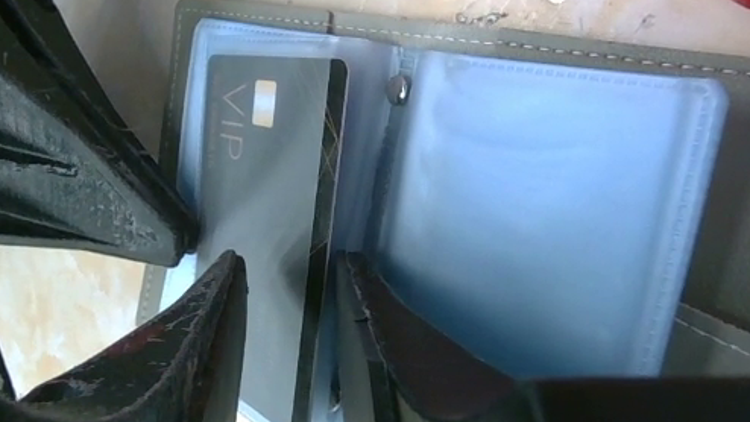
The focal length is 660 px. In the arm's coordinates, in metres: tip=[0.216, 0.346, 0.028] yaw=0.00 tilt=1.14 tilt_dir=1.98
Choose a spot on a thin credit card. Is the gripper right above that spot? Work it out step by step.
Thin credit card: pixel (275, 96)
Where the gripper would land: (296, 263)
Error right in the image ~ -0.003 m
Error up in the image ~ 0.038 m
Image right, in the arm's axes = (cos(yaw), sin(yaw)) = (cos(0.00), sin(0.00)) = (1.000, 0.000)
Image up, in the arm's axes = (-sin(yaw), cos(yaw)) = (0.000, 1.000)
Move = error right * image right + error up * image up = -0.003 * (1.000, 0.000) + 0.038 * (0.000, 1.000) = (-0.003, 0.038) m
Target = tip + move = (0.216, 0.346) + (-0.003, 0.038) = (0.213, 0.384) m
Length of the move = sqrt((-0.003)**2 + 0.038**2) = 0.038 m
Lined up (within 0.02 m)? 0.038 >= 0.02, so no
